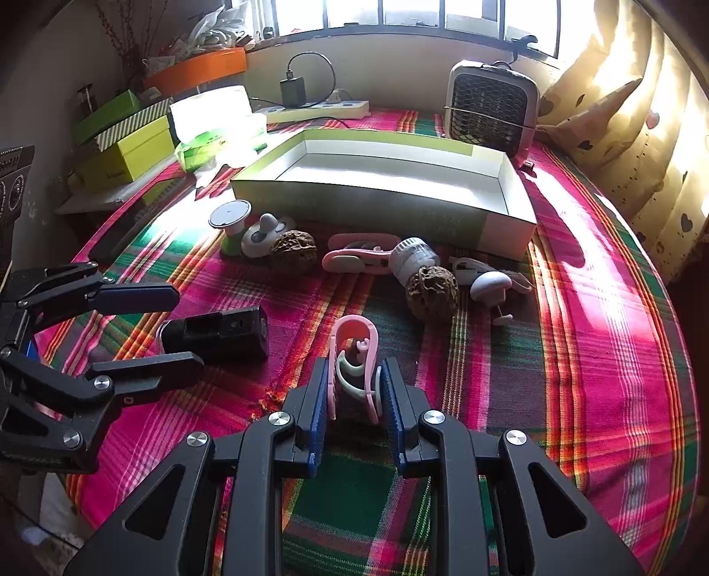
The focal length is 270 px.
**Can the hand, opened 3 inches, get around the walnut at pixel column 294, row 251?
A. Yes B. No**
A.

**Length of the straight line joining the black grille at pixel column 496, row 99 and the walnut at pixel column 294, row 251?
A. 1 inch B. 2 inches C. 11 inches D. 5 inches**
C.

